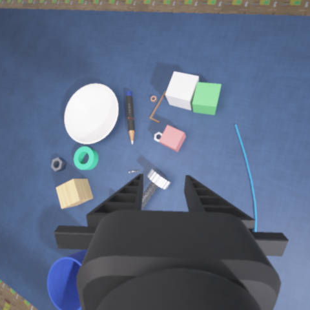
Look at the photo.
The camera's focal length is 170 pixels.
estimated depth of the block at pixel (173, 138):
34.7 cm.
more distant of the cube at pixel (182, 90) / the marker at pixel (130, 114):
The marker.
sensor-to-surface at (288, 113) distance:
33.4 cm.
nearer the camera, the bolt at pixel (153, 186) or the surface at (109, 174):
The bolt at pixel (153, 186).
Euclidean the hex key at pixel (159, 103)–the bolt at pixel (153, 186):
19.4 cm.
